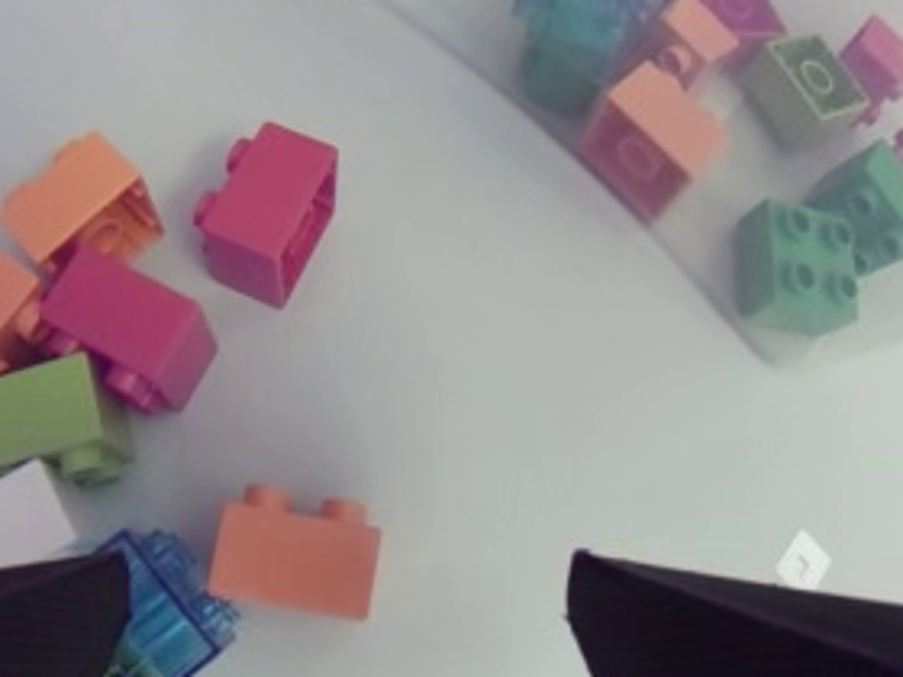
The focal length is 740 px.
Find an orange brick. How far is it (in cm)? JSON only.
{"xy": [295, 549], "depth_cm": 13.9}
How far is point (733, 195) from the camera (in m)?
0.149
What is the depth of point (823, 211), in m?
0.125
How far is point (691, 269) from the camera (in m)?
0.186
